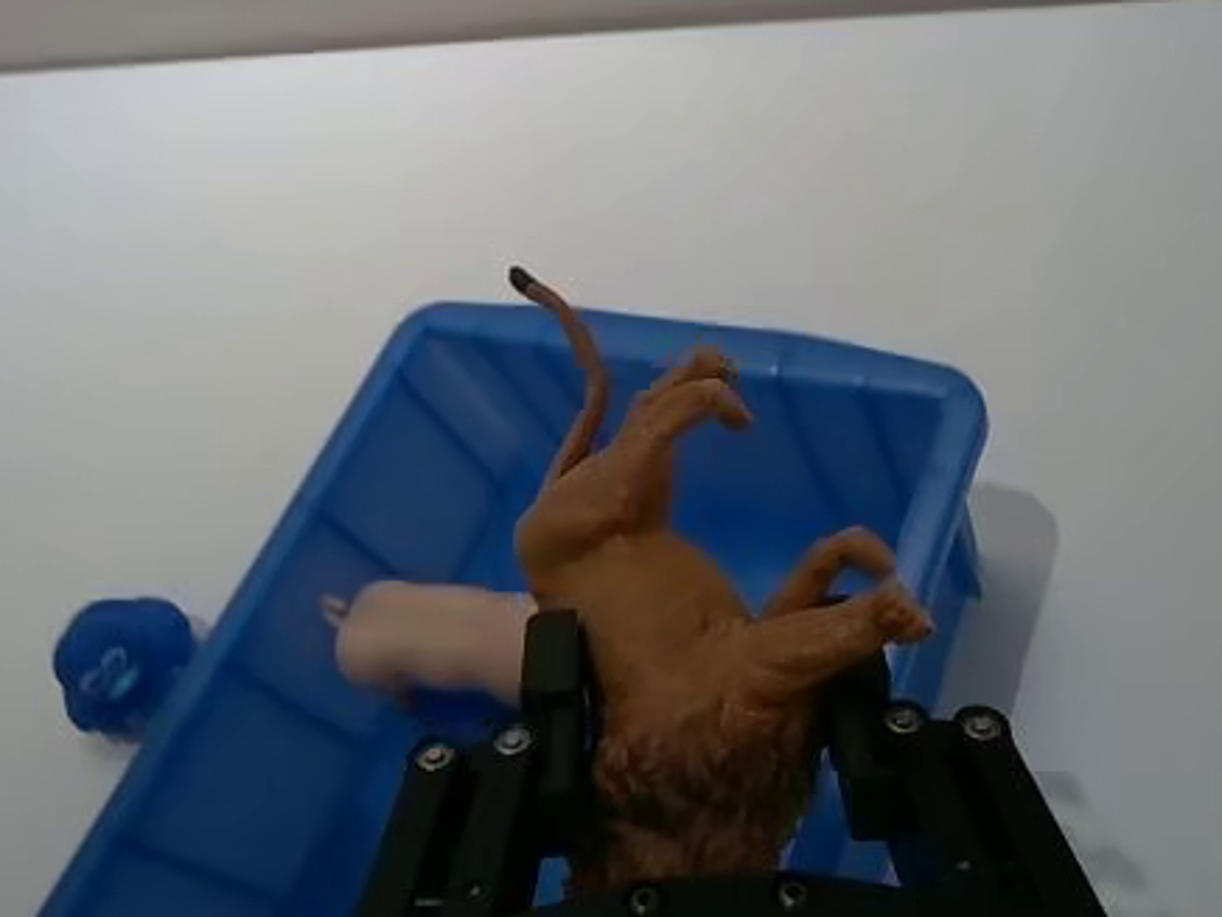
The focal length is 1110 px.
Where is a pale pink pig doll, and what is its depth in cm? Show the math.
Position in the image: (407, 635)
Opposite edges: (423, 689), (430, 583)
Apparent span = √((430 - 423)² + (689 - 583)²) = 106 px
Real span ≈ 2.8 cm
Depth = focal length · real span / apparent span = 1110 · 2.8 / 106 = 29.3 cm
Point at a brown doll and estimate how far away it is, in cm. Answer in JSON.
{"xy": [707, 747], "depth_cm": 15.2}
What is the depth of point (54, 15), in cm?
66.5
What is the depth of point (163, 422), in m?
0.47
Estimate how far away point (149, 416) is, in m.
0.47
